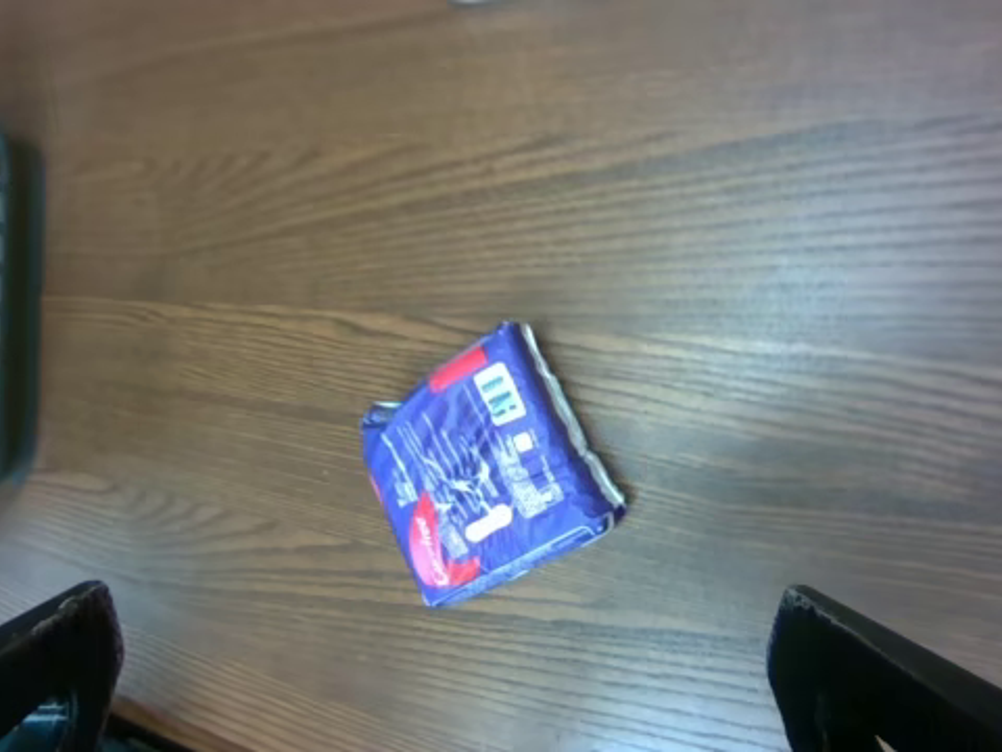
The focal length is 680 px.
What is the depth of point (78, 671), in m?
0.09
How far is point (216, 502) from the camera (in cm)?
54.7
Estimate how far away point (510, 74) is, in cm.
44.0
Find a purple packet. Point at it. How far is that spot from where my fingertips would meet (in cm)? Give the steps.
Where the fingertips would meet: at (439, 621), depth ~ 9.5 cm
Purple packet: at (489, 466), depth ~ 37.8 cm
Ahead = object depth - fingertip depth = 37.8 - 9.5 = 28.3 cm
Right of the fingertips ~ 2.7 cm
Down from the fingertips ~ 1.8 cm
Straight-line distance = sqrt(ahead**2 + right**2 + down**2) = sqrt(28.3**2 + 2.7**2 + 1.8**2) = 28.5 cm
